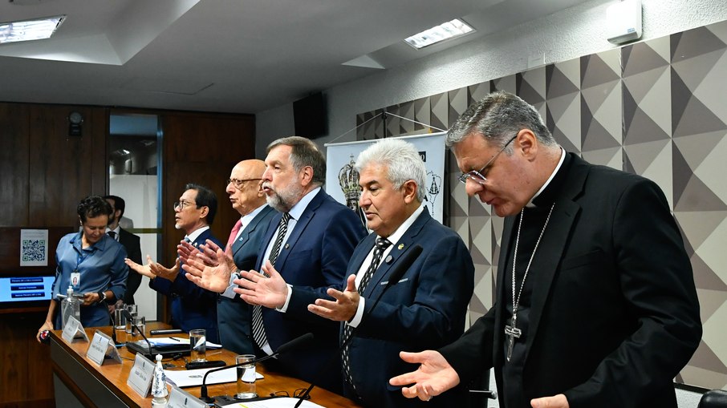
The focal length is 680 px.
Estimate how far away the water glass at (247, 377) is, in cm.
220.3
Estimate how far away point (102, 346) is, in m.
2.98
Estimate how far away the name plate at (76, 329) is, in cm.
358.4
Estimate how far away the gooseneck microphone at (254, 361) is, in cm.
176.2
